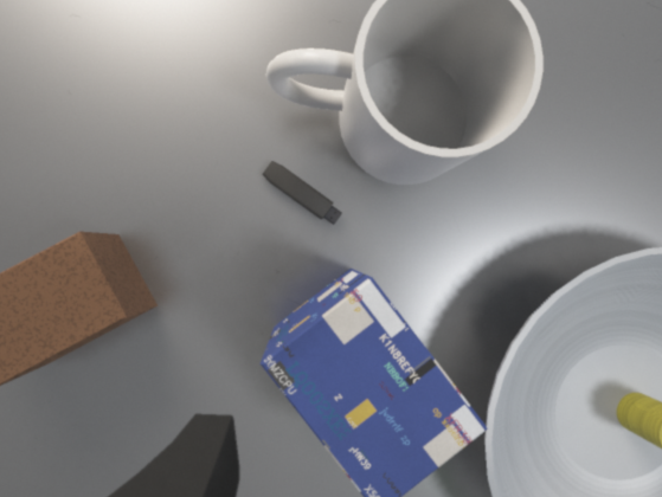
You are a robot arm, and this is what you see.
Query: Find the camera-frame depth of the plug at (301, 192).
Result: The camera is 11.3 inches from the plug at (301, 192).
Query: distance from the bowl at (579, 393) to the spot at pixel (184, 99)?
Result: Somewhere around 10.7 inches.
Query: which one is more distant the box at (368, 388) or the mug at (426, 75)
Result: The mug sits farther back.
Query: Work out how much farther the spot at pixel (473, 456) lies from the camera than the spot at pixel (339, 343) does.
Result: It's 3.9 inches farther away.
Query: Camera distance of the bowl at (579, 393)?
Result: The camera is 11.7 inches from the bowl at (579, 393).
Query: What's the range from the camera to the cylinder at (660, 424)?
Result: The depth is 10.3 inches.
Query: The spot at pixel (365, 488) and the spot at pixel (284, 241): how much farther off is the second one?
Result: Roughly 3.7 inches farther from the camera.
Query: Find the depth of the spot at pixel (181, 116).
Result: 11.4 inches from the camera.
